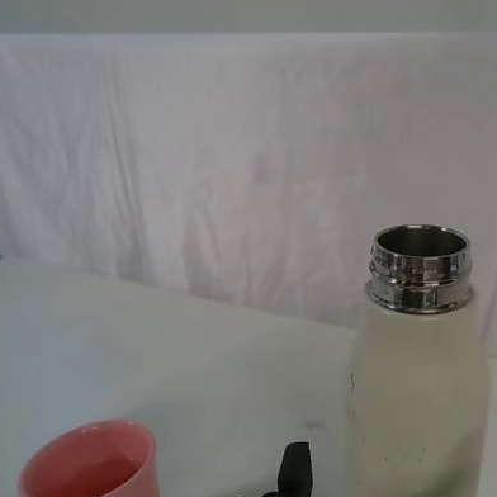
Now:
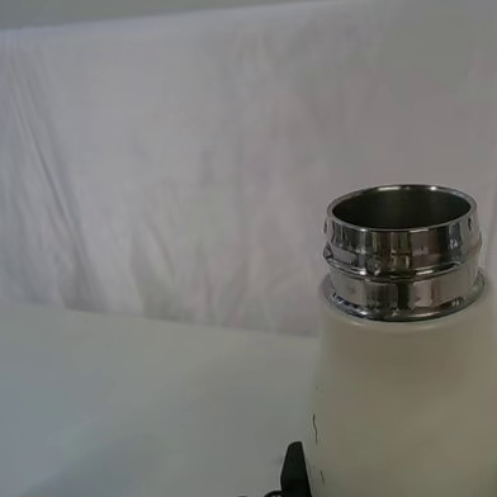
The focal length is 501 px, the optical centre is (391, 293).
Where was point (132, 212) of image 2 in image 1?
[189, 201]
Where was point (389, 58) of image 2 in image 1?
[430, 89]
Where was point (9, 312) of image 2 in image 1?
[75, 280]
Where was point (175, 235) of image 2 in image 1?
[225, 224]
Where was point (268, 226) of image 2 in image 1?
[308, 224]
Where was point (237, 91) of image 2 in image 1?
[294, 105]
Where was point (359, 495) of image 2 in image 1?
[385, 415]
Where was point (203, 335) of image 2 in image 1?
[244, 315]
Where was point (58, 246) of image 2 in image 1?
[120, 225]
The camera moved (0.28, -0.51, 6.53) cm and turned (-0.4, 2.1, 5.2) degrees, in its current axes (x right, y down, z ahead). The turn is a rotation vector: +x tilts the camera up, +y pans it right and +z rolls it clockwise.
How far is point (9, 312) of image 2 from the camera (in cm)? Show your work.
Same point in image 1: (75, 280)
Lens distortion: small
Corrected for the turn = (75, 280) rotated by (0.4, -2.1, -5.2) degrees = (49, 306)
Disparity in x = 49 − 9 = 40 px
Pixels from centre = 49 − 391 = -342 px
Depth = (focal length × move right − pixels from centre × move ahead) / disparity = (501 × 0.28 − (-342) × 6.53) / 40 = (140.28 − (-2233.26)) / 40 = 2373.54 / 40 = 59.3 cm
